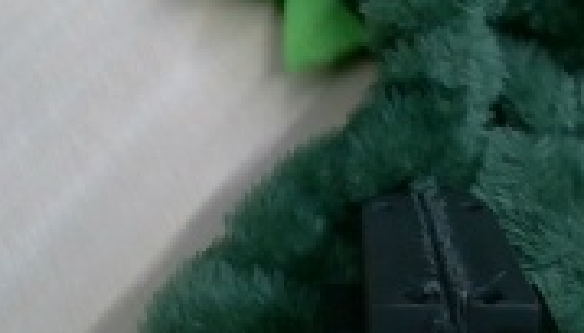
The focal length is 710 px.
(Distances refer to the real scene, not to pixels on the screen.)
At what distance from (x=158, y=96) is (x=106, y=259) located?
29mm

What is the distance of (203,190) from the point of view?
11.4 centimetres

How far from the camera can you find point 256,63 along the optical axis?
0.411 ft

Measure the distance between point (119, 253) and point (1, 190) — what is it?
1.9cm

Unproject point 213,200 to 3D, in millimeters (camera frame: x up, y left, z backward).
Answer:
(-6, 12, -113)

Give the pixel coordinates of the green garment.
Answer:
(517, 21)

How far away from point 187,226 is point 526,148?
5.2 cm

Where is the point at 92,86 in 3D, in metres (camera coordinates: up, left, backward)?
(0.013, 0.031, -0.118)

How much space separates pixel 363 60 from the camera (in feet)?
0.385

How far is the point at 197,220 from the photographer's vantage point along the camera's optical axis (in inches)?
4.39

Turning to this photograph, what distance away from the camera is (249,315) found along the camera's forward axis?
0.272 ft

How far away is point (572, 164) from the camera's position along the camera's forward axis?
0.096m

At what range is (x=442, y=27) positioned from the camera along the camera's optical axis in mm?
95

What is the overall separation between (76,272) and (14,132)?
0.024m

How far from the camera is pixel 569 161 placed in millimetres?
96
